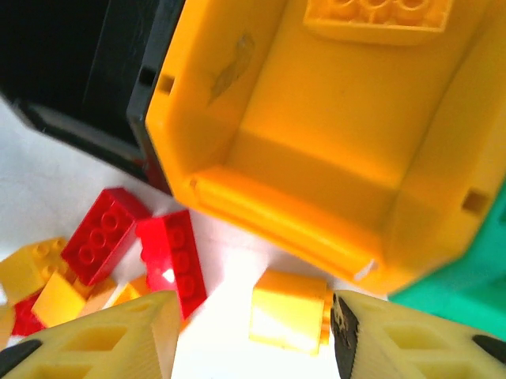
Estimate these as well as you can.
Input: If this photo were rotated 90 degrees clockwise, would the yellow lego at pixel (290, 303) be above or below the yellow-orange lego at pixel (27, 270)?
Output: below
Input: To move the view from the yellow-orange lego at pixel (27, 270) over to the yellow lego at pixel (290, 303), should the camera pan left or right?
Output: right
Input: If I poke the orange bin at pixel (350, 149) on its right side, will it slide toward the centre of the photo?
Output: yes
